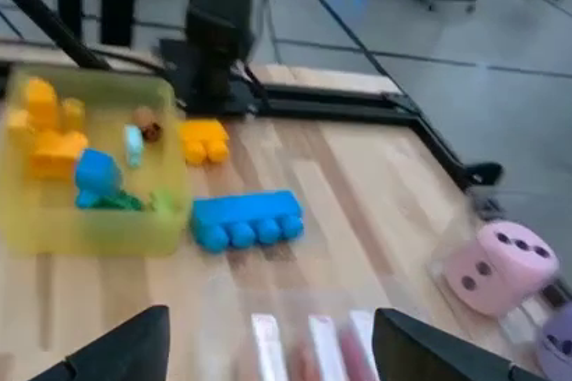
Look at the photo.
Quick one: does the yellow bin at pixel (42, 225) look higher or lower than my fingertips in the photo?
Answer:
Higher.
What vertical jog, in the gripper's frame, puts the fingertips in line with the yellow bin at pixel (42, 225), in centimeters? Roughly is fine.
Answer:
7 centimetres down.
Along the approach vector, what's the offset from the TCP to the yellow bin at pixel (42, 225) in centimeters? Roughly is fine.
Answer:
Approx. 30 centimetres.
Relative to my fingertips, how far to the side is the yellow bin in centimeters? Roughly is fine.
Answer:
18 centimetres left.
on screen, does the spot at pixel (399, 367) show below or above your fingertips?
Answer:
Below.
